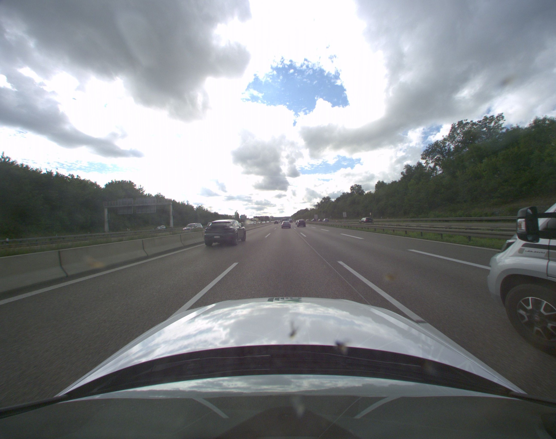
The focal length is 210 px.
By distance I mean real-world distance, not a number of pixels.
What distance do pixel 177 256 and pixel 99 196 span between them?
223 ft

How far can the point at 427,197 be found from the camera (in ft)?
133

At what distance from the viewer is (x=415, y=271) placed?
566 cm

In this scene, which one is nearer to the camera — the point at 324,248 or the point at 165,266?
the point at 165,266

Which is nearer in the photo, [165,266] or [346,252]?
[165,266]

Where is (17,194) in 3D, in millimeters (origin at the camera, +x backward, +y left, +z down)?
(-37900, 48139, -4221)

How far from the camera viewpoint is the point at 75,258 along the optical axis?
21.3ft

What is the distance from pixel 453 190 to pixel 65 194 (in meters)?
79.8

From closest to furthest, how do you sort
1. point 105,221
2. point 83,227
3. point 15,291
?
point 15,291
point 83,227
point 105,221

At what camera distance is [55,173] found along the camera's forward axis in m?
47.8

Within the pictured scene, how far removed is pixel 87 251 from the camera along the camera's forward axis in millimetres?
6895

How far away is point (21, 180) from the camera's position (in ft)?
128

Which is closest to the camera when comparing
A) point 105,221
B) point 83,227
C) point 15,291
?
point 15,291

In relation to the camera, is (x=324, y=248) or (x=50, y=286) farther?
(x=324, y=248)

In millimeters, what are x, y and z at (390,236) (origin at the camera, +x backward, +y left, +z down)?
(-15843, -8299, 1375)

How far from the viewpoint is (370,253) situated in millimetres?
8567

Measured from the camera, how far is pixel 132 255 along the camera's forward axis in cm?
870

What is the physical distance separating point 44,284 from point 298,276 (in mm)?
6637

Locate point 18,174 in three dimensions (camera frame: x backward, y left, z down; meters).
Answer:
(-39.28, 49.66, -8.10)

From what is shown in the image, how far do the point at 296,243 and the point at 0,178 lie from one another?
55391 mm

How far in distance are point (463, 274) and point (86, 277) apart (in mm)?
10293

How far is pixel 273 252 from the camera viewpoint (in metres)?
9.68

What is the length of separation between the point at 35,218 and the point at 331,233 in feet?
190
